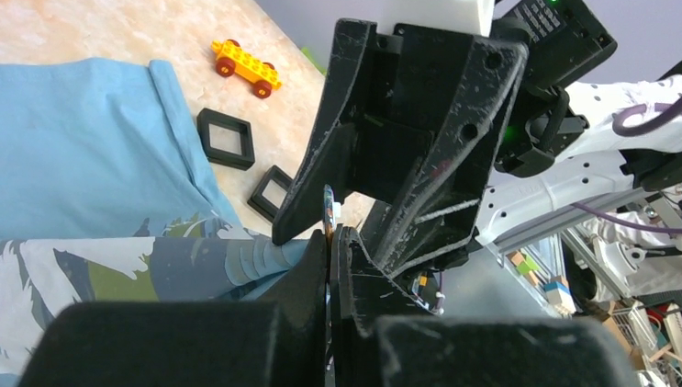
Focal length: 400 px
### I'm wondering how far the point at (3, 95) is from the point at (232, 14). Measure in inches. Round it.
16 in

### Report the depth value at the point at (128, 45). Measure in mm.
496 mm

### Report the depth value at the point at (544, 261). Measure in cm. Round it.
105 cm

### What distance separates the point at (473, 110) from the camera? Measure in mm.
174 mm

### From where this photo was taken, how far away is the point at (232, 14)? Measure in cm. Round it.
68 cm

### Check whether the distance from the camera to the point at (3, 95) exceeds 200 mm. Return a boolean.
True

